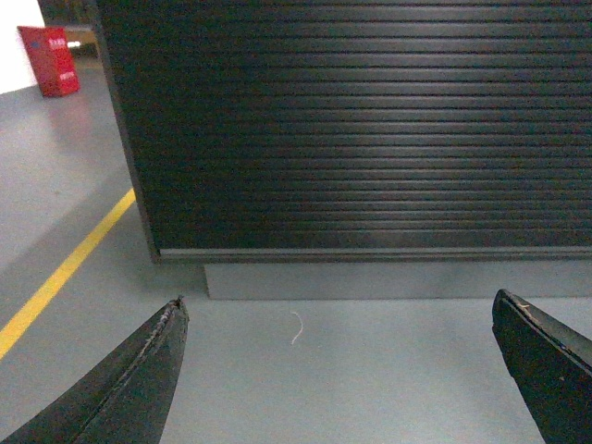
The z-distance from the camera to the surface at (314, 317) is 89.3 cm.
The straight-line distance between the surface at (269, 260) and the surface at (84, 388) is 74.8 cm.
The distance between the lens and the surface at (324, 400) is 70.5 cm.
